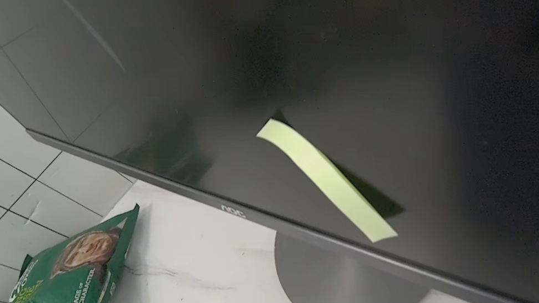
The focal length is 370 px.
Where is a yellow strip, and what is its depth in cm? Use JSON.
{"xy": [277, 132], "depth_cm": 16.6}
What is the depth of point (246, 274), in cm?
47.5
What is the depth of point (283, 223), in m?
0.240
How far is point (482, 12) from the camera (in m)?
0.088
